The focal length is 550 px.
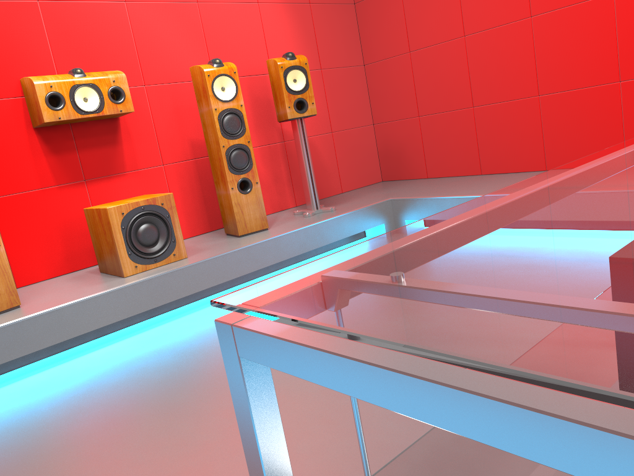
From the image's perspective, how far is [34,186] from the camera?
9.94 ft

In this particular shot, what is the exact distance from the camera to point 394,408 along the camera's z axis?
0.92 ft

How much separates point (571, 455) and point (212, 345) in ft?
7.20

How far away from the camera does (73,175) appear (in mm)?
3163

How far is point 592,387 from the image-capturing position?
0.65 ft

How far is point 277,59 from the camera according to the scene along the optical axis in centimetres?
349

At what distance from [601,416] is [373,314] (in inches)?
5.2

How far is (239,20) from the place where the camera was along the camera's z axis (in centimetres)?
385

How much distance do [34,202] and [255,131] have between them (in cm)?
156

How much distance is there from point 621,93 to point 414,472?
135 inches

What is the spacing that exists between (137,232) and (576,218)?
261 centimetres

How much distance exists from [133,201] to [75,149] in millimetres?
658

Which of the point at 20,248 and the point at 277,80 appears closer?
the point at 20,248

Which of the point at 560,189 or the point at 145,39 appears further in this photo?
the point at 145,39

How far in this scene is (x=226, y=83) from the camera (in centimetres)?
321

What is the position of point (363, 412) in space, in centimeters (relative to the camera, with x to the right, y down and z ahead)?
(13, 49, 156)

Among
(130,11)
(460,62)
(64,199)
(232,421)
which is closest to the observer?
(232,421)

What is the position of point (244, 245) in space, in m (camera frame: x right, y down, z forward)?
(-0.40, 0.04, 3.01)

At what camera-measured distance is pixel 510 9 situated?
362cm

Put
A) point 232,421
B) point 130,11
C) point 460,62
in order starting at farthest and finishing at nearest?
point 460,62 > point 130,11 > point 232,421

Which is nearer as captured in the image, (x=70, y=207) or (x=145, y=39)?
(x=70, y=207)

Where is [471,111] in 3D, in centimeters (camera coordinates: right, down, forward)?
(113, -93, 402)

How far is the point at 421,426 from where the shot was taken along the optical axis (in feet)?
4.71
